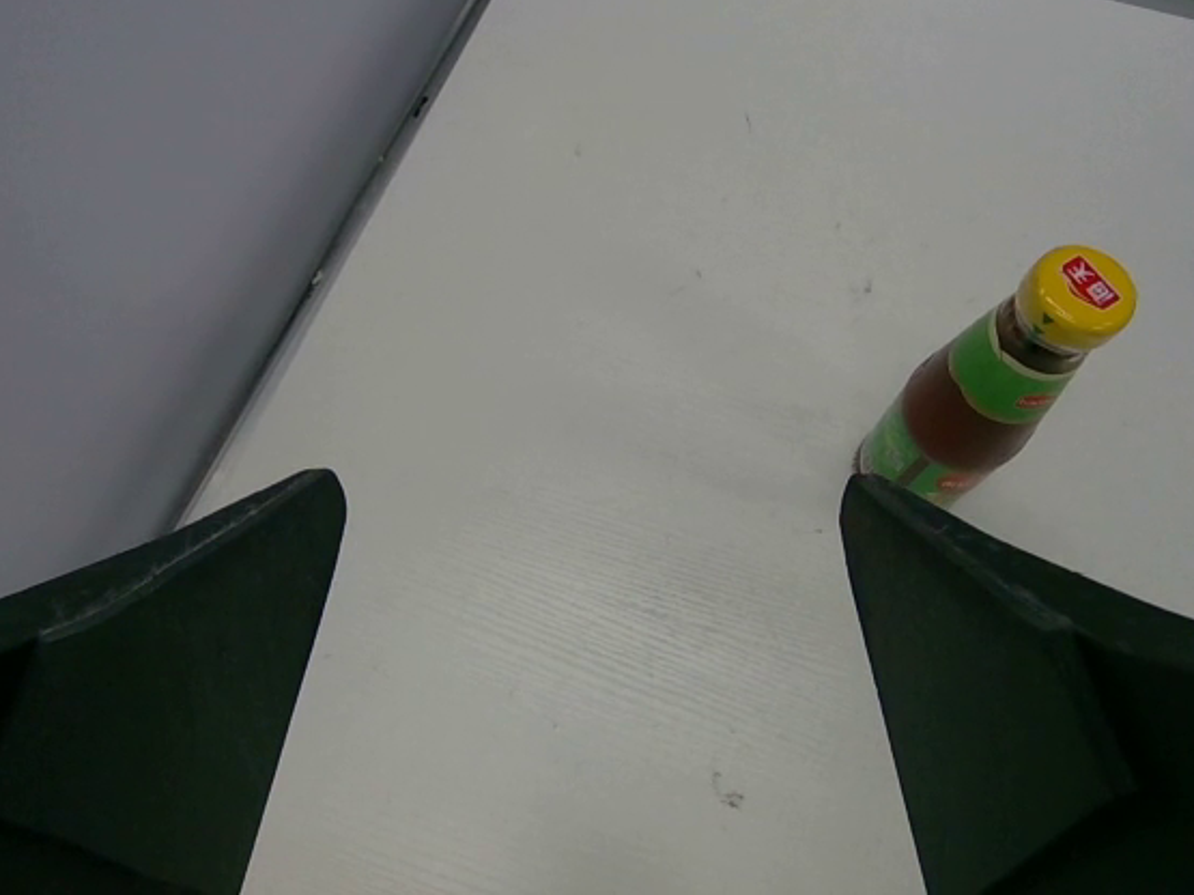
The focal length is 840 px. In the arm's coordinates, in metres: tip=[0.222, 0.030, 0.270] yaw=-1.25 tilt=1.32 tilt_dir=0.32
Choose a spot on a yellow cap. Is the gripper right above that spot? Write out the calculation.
Yellow cap: at (1078, 297)
Spot straight below the gripper: (609, 674)
Offset right in the picture ~ 0.141 m
Offset up in the picture ~ 0.086 m
Picture right, in the arm's axes = (cos(yaw), sin(yaw)) = (cos(-1.25), sin(-1.25)) = (0.315, -0.949)
Picture up, in the arm's axes = (-sin(yaw), cos(yaw)) = (0.949, 0.315)
Move = offset right * picture right + offset up * picture up = 0.141 * (0.315, -0.949) + 0.086 * (0.949, 0.315) = (0.126, -0.107) m
Goal = tip + move = (0.222, 0.030) + (0.126, -0.107) = (0.348, -0.077) m
Length of the move = sqrt(0.126**2 + (-0.107)**2) = 0.165 m
Lined up (within 0.02 m)? 0.165 >= 0.02, so no
